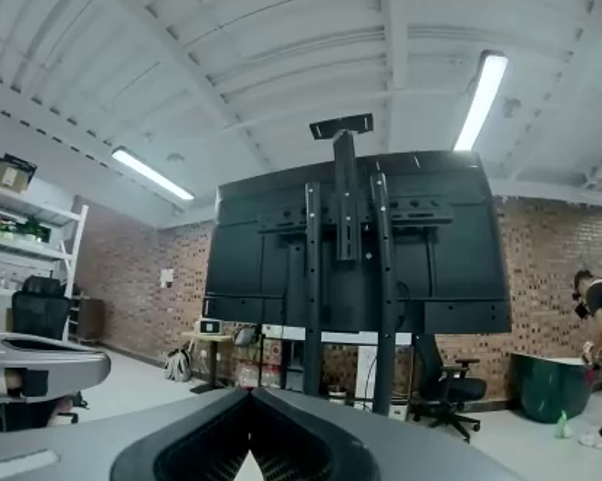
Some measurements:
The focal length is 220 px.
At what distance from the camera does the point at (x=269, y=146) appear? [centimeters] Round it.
About 247 cm from the camera.
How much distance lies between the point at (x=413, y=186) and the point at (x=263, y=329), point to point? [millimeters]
Roughly 1392 mm in a straight line.
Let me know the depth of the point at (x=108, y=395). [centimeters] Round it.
Its depth is about 128 cm.
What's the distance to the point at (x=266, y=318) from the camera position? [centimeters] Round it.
I'd estimate 75 cm.
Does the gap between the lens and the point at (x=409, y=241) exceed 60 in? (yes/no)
no
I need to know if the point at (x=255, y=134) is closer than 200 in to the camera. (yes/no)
yes
